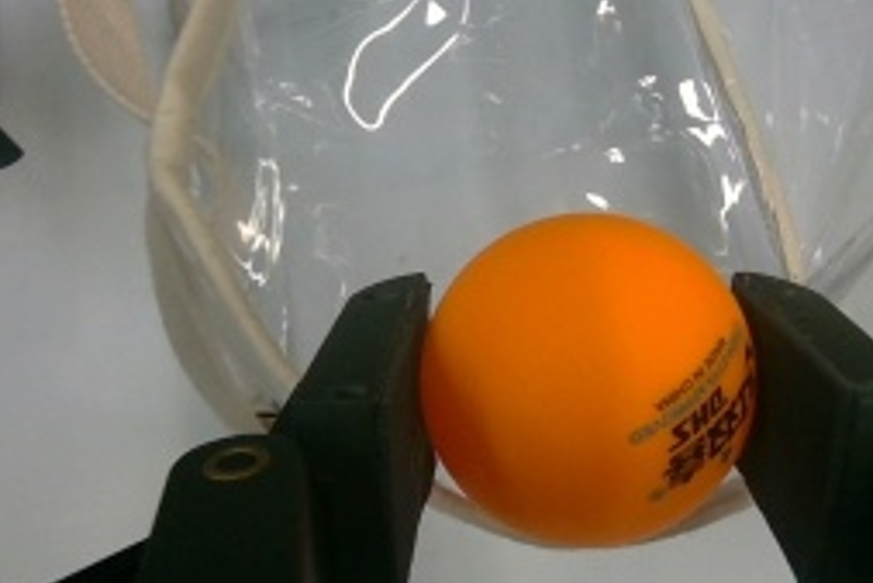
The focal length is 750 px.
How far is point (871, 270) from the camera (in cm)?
33.3
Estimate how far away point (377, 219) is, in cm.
33.6
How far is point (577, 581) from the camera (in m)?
0.306
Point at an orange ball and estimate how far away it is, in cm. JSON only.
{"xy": [584, 357], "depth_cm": 8.6}
